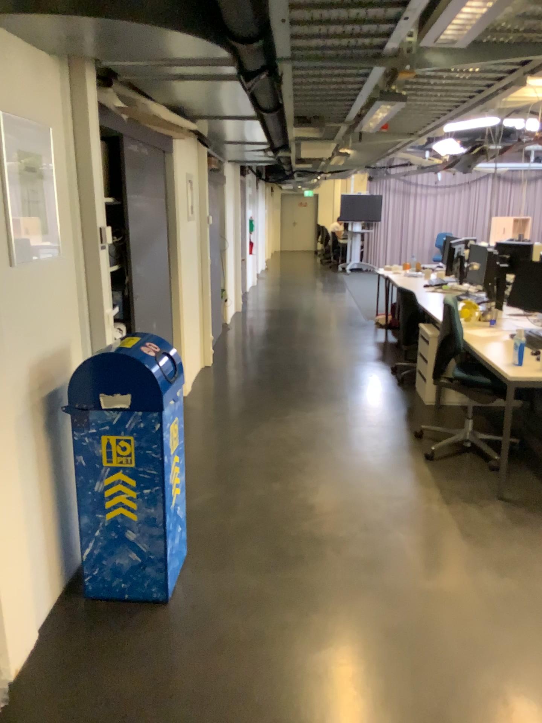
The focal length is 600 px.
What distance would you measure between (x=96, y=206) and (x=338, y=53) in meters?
1.25

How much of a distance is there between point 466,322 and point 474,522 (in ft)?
5.03

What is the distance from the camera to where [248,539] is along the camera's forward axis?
9.74ft

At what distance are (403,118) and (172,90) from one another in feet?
4.37

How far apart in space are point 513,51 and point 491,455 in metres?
2.46

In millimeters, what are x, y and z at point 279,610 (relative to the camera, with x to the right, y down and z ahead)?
(39, 1048, 2436)

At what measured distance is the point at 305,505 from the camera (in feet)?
10.8

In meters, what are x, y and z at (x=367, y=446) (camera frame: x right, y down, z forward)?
(0.67, 0.64, 4.09)

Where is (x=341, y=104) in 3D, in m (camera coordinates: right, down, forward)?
(0.35, -1.23, 2.93)

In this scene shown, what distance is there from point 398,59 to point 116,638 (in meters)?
2.33

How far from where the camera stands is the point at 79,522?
8.18 feet

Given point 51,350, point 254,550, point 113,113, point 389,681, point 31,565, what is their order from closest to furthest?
point 389,681
point 31,565
point 51,350
point 254,550
point 113,113

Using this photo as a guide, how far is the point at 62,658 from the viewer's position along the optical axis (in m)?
2.18

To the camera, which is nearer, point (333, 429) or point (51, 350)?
point (51, 350)

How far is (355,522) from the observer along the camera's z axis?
3.12 metres

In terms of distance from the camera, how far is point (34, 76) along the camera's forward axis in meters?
2.19

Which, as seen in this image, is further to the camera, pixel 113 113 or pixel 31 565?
pixel 113 113

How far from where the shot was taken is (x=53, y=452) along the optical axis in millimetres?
2510

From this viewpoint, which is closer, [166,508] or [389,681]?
[389,681]

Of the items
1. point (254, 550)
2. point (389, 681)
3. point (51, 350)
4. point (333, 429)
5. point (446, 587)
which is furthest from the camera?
point (333, 429)

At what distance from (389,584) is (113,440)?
135cm

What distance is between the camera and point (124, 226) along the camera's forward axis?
3650 mm

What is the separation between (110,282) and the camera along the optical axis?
115 inches
